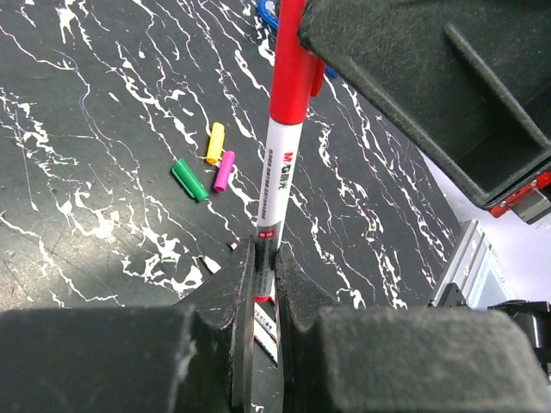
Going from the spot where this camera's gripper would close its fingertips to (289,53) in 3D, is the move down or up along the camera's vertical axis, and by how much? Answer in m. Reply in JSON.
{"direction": "up", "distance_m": 0.056}

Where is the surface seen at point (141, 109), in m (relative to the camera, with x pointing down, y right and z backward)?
(-0.090, -0.116, -0.304)

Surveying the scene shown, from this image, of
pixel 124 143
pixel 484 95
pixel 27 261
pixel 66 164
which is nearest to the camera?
pixel 484 95

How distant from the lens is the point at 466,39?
8.2 cm

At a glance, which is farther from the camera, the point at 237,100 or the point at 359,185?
the point at 359,185

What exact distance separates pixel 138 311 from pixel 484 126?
10.9 centimetres

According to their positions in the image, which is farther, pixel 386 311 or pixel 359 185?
pixel 359 185

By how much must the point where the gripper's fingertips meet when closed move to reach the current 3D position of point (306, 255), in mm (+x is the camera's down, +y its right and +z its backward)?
(33, 42, -223)

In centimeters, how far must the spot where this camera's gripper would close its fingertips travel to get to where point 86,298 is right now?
16.1

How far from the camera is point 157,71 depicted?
0.325 metres

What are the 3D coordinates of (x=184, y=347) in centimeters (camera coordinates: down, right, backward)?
(1.7, -1.0, -4.1)

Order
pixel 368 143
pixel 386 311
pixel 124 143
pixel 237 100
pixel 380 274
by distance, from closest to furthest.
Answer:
pixel 386 311 → pixel 124 143 → pixel 237 100 → pixel 380 274 → pixel 368 143

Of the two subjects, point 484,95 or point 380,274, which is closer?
point 484,95

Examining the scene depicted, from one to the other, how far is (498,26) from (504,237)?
700 mm

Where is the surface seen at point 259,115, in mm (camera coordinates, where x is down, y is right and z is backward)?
(-108, -12, -392)

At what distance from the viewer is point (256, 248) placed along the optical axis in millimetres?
139

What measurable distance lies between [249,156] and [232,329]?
12.02 inches

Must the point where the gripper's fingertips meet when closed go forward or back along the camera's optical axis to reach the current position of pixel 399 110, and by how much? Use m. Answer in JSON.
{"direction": "back", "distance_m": 0.061}

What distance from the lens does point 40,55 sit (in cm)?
26.4

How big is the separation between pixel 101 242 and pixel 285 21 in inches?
9.00

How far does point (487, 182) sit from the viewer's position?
10.5 cm

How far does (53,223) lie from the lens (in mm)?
238

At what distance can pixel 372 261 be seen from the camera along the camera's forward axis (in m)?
0.439

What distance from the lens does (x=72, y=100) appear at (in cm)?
26.9

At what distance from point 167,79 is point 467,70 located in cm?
30.0

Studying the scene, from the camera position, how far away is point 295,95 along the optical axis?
0.087 meters

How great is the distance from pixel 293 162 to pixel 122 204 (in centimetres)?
20.5
